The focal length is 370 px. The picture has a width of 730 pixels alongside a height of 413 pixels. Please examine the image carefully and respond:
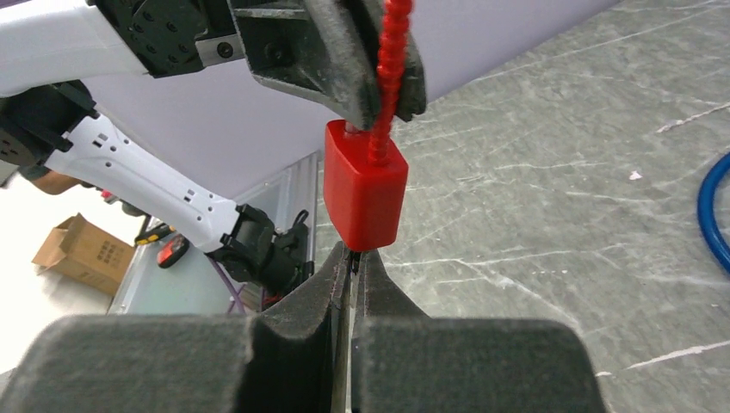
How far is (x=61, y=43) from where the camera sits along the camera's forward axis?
260 millimetres

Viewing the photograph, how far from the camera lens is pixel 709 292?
1.025 ft

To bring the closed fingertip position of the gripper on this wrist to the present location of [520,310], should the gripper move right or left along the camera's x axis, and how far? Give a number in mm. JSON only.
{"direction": "right", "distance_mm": 159}

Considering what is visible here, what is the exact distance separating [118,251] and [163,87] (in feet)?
8.003

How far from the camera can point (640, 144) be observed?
0.424 m

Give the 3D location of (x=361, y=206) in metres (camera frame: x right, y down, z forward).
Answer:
(-0.003, 0.000, 0.104)

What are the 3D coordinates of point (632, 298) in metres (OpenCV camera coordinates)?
(0.239, 0.085, 0.339)

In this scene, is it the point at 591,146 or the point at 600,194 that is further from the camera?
the point at 591,146

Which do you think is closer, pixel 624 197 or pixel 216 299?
pixel 624 197

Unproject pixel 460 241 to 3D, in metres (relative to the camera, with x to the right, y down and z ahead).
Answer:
(0.112, 0.046, 0.474)

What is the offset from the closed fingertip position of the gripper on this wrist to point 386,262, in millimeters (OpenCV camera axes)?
(25, 61, 366)

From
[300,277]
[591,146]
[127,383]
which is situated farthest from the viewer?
[300,277]

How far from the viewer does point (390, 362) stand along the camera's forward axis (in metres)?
0.031

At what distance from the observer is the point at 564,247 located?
40.0 centimetres

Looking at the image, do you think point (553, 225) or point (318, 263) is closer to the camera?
point (553, 225)

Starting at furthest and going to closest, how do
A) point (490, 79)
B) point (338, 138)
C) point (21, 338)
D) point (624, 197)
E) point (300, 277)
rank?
point (21, 338) > point (490, 79) > point (300, 277) > point (624, 197) > point (338, 138)

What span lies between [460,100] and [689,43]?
1.009 feet

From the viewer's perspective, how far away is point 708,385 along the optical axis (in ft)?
0.918

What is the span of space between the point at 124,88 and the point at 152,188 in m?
0.361

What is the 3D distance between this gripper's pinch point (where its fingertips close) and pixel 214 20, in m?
0.110

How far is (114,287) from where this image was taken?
8.229ft

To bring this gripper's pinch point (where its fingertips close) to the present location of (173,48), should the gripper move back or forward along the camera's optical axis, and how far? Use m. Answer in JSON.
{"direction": "forward", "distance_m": 0.081}

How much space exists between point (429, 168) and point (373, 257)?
0.479 m

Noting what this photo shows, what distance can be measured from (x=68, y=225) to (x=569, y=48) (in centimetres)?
294.2

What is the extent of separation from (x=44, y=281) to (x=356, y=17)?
3.030m

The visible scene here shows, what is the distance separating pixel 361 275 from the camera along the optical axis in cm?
10.7

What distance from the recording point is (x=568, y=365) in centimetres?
3.1
